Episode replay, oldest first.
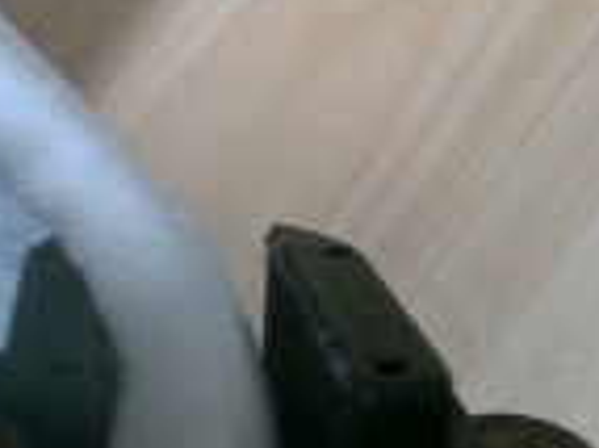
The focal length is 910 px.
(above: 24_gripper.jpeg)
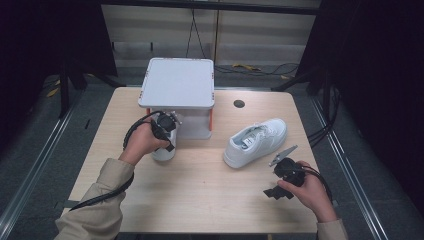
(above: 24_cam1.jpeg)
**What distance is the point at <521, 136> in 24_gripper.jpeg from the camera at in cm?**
Approximately 17.9 cm

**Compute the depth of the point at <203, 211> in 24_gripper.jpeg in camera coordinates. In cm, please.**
Approximately 16.7 cm

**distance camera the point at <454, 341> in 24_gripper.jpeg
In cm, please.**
Approximately 17.6 cm

